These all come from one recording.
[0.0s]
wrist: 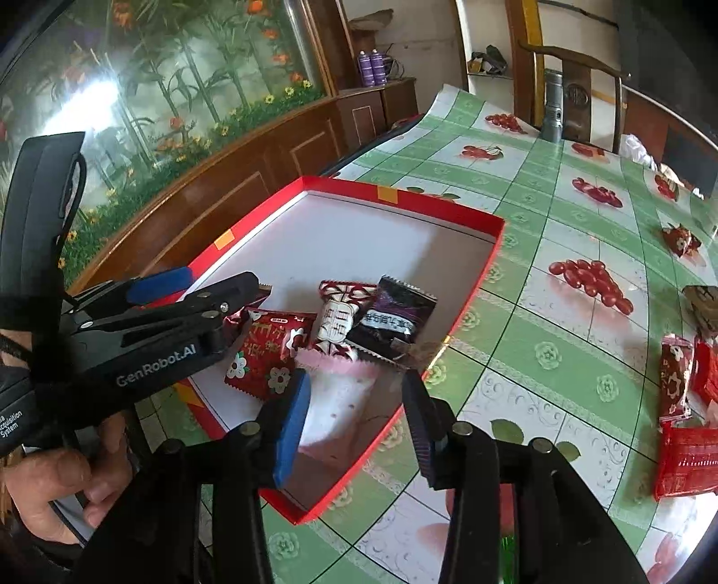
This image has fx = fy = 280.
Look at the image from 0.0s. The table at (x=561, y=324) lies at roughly 169mm from the camera.
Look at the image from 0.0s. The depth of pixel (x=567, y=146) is 361mm.
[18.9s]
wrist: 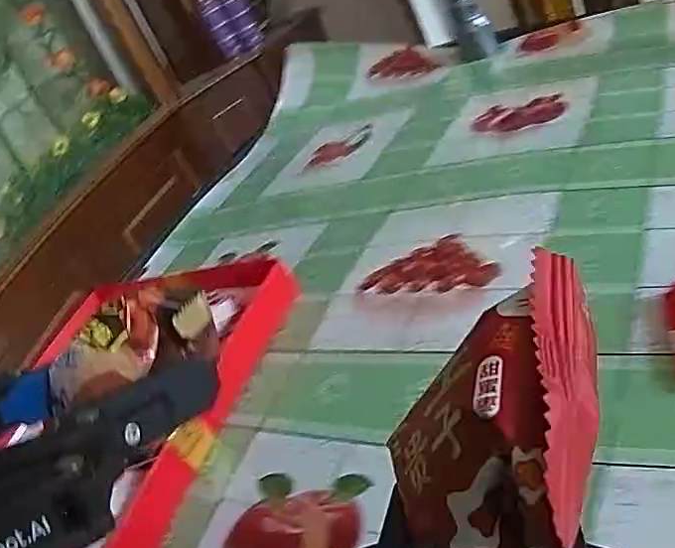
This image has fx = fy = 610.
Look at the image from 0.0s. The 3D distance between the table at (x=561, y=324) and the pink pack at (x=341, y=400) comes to 172mm.
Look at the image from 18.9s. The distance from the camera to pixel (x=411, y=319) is 350mm.
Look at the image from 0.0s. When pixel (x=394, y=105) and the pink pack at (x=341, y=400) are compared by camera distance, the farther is pixel (x=394, y=105).
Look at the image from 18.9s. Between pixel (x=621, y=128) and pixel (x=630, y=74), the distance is 108mm.
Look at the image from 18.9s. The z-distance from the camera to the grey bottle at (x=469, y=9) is 651mm.
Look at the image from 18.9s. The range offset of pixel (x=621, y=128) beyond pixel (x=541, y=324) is 321mm.
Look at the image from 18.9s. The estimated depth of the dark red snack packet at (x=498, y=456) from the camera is 83mm.
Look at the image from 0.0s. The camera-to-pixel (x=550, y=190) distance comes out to 274mm.
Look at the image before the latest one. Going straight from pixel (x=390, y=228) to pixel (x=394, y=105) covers 1398mm.
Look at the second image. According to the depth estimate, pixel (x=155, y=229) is 1489mm from the camera.
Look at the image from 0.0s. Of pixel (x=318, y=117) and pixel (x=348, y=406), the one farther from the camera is pixel (x=318, y=117).
